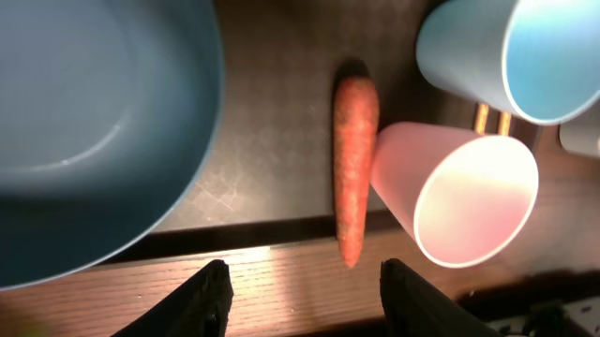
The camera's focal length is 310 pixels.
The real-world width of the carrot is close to 0.024 meters.
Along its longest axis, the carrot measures 0.130 meters.
